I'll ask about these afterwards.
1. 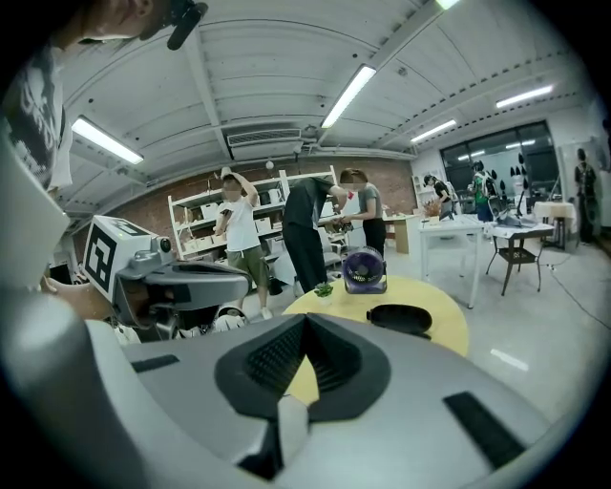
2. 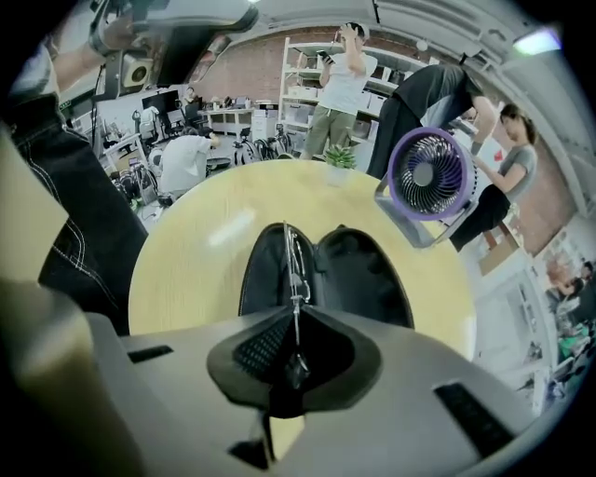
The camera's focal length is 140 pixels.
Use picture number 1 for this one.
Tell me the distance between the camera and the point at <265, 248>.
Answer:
I'd estimate 2.44 m.
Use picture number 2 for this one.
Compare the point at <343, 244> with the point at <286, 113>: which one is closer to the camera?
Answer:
the point at <343, 244>
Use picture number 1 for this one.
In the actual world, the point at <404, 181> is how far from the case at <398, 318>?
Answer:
~5.04 m
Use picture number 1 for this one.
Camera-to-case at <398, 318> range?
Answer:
Approximately 0.33 m.
